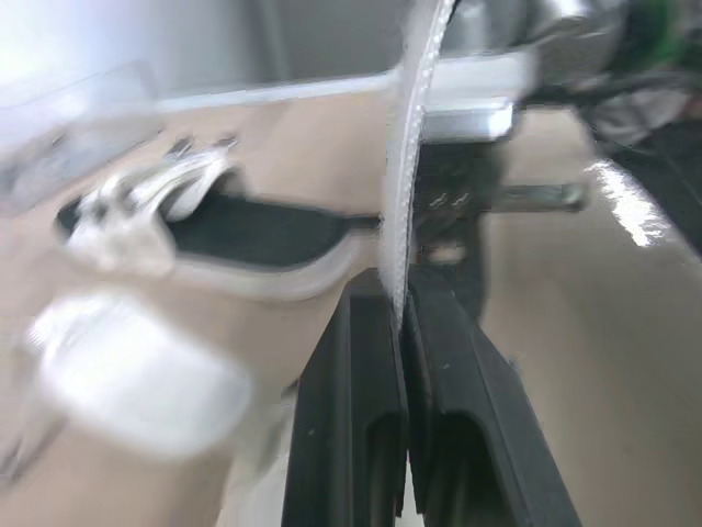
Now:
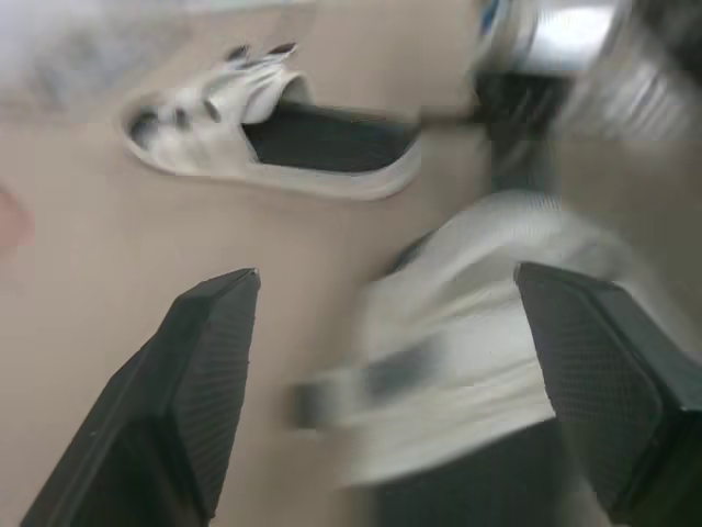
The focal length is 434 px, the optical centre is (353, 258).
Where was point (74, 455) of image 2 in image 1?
on the gripper
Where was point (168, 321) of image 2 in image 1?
on the gripper
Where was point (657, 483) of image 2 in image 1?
on the gripper
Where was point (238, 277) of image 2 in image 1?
on the gripper
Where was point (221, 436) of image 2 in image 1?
on the gripper
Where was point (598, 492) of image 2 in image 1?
on the gripper
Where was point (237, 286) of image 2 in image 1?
on the gripper
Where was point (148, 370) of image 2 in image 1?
on the gripper
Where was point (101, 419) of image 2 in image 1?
on the gripper
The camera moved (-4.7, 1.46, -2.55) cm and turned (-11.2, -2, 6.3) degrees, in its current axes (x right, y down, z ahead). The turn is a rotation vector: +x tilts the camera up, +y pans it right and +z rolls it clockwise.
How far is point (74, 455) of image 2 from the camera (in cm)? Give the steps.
Match in image 1: it moves with the camera, so can't triangulate
Estimated depth ~ 5.8 cm
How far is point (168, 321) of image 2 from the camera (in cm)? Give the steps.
Match in image 1: it moves with the camera, so can't triangulate
Estimated depth ~ 7.0 cm
